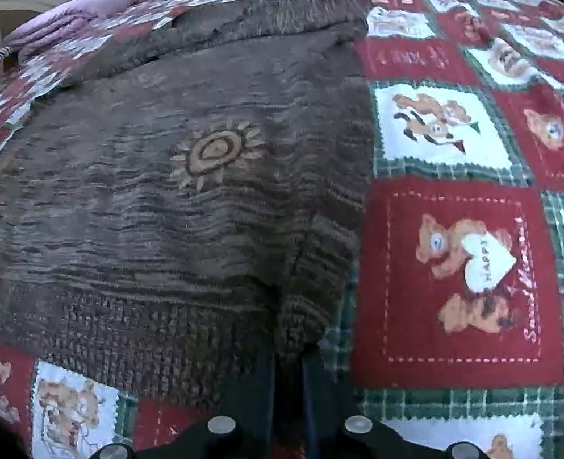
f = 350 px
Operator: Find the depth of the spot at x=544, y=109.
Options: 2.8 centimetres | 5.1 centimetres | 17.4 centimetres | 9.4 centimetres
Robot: 17.4 centimetres
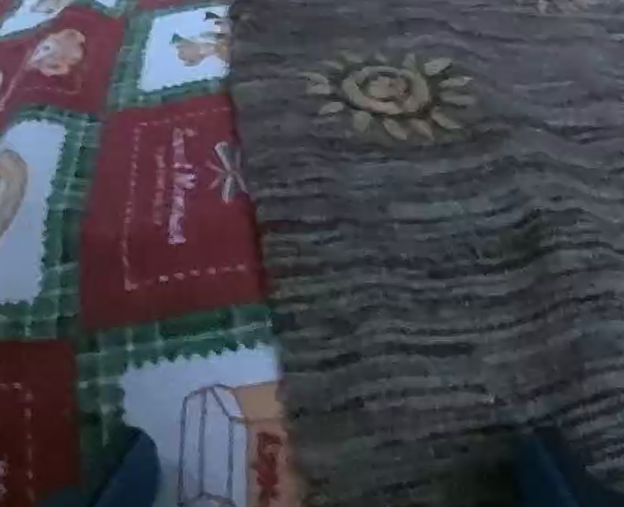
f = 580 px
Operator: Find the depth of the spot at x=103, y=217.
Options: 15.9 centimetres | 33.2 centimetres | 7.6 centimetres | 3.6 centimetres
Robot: 15.9 centimetres
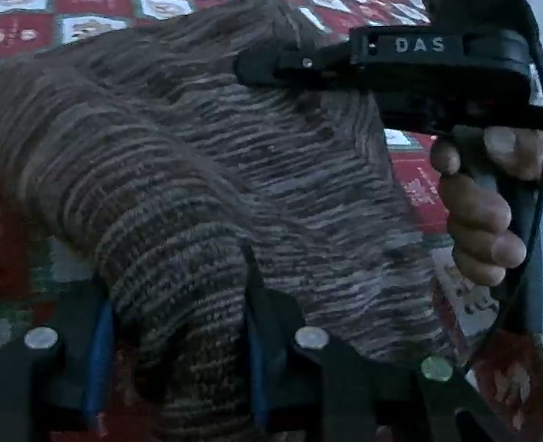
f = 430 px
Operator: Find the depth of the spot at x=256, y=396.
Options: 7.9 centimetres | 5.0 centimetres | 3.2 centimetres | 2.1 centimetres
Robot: 7.9 centimetres
